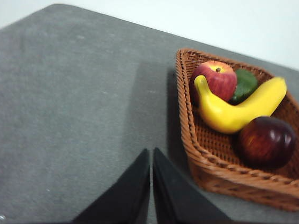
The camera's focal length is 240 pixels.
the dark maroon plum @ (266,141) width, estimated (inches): 2.7
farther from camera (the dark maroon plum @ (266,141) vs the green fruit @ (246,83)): green fruit
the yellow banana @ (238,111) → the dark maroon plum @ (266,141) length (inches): 2.3
